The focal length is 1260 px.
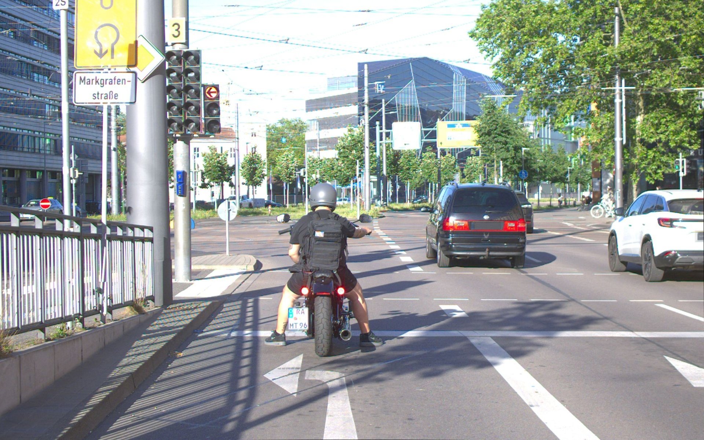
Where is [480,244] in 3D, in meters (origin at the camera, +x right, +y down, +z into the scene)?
(2.54, 0.55, 24.30)

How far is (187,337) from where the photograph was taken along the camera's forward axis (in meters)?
12.3

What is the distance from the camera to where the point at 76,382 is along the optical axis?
9082 millimetres

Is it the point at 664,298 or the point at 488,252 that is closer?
the point at 664,298

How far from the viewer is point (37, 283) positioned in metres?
8.97

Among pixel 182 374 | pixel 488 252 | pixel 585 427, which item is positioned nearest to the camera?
pixel 585 427

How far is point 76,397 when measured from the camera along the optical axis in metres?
8.55

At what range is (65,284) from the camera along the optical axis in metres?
9.90

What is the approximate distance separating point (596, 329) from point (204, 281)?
26.8 feet

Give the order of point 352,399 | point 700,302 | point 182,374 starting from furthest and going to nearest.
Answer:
point 700,302 → point 182,374 → point 352,399

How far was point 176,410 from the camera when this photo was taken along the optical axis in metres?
8.81

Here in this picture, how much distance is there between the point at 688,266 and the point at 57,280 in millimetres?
13645

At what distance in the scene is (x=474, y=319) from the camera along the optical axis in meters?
14.9

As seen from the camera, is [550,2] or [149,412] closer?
[149,412]

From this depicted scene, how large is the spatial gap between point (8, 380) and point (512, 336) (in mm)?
6841

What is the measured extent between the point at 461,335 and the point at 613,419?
4.81 metres

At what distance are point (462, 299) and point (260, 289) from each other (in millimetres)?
3251

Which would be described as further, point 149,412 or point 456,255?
point 456,255

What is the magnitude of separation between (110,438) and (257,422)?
1018mm

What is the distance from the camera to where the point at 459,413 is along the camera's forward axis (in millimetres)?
8733

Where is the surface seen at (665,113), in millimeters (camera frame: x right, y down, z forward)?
(17720, -5724, 70551)

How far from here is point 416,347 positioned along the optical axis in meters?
12.3

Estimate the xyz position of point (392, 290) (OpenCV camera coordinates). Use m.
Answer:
(0.65, 1.13, 19.07)
